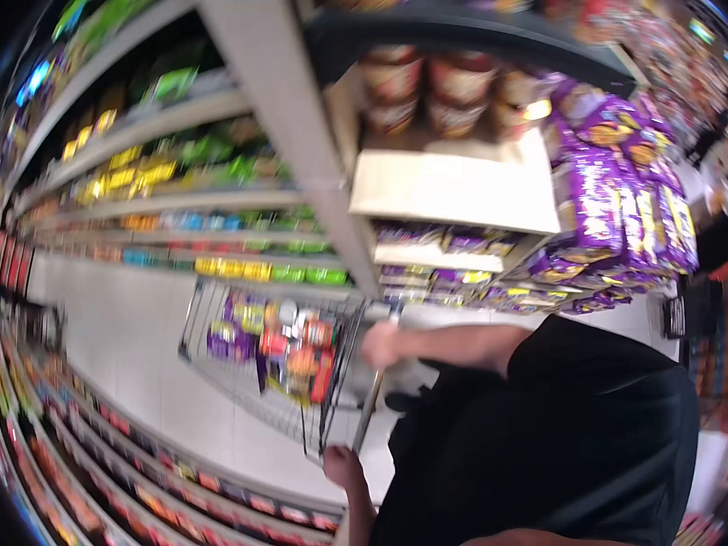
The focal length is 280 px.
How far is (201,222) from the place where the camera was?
90.4cm

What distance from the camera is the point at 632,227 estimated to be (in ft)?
1.233

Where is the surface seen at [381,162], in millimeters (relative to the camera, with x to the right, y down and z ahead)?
(36, -233, 557)

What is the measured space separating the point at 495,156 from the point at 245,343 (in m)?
1.059

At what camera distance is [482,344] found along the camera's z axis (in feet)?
1.357

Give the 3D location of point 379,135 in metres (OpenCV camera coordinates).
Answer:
(0.031, -0.300, 0.558)

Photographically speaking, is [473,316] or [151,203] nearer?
[151,203]

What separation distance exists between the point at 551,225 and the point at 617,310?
2.496 ft

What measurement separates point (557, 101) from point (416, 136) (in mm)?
343

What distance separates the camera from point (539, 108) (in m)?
0.440

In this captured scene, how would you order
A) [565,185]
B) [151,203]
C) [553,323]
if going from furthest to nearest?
[151,203]
[565,185]
[553,323]

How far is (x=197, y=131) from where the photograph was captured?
1.386ft

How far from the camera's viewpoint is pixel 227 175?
58.2 cm

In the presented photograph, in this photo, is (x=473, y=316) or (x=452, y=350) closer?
(x=452, y=350)

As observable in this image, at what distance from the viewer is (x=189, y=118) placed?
379mm

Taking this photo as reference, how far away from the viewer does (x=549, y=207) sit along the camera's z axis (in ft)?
1.616

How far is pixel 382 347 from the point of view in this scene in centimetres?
62.9

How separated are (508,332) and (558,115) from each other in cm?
49.0

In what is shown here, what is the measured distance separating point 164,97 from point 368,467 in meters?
1.205

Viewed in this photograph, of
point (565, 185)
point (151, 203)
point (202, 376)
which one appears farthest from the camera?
point (202, 376)

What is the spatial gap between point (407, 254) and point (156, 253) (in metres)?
1.522

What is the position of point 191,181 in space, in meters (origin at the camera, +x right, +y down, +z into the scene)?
(-0.465, -0.245, 0.618)

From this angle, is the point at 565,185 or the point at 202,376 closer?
the point at 565,185
